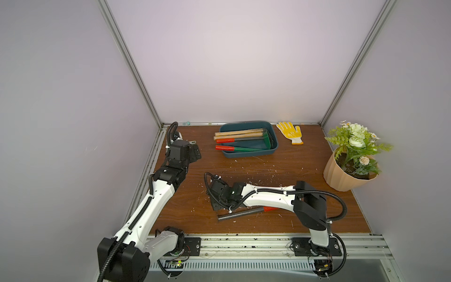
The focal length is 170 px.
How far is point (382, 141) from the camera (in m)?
0.728
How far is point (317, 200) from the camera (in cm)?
49.3
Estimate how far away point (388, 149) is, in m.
0.715
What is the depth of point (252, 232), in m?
0.783
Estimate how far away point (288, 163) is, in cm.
101.0
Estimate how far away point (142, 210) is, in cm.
45.0
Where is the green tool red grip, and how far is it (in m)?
(267, 142), 1.053 m
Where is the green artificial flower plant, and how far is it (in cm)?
(355, 147), 73.8 cm
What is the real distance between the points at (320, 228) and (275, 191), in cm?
15.3
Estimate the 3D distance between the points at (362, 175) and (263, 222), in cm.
53.2
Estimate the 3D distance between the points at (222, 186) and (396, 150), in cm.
74.8
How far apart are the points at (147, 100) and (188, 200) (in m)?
0.670
